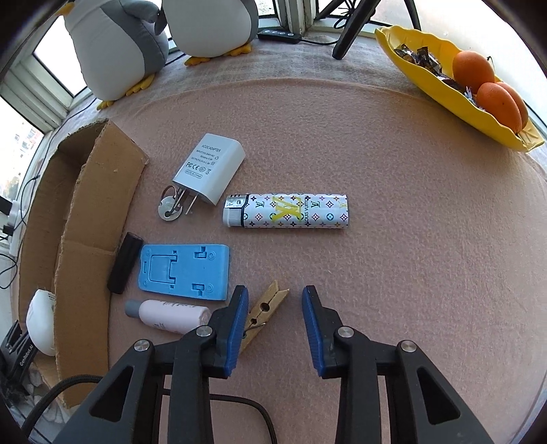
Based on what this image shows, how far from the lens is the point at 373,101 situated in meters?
0.159

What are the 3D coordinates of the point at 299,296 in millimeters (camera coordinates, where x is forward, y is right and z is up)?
(128, 16, -37)

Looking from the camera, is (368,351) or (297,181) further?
(297,181)

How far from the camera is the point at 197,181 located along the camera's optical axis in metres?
0.132

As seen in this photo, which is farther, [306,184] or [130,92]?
[130,92]

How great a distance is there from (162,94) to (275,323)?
1.004ft

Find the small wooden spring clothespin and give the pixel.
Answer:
[265, 312]

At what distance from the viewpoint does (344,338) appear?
73 millimetres

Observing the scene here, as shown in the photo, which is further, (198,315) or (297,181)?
(297,181)

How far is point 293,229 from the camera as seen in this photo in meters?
0.139

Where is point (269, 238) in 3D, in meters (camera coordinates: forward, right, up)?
(0.140, -0.003, -0.001)

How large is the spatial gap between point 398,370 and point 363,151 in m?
0.150

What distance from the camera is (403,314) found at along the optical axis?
0.115 meters

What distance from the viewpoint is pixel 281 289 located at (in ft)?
0.429

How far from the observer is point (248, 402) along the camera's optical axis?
113 millimetres

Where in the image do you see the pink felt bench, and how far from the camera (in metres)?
(410, 239), 0.126 metres

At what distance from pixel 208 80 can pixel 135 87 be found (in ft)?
0.517

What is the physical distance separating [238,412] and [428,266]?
0.563 feet

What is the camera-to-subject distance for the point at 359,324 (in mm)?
119
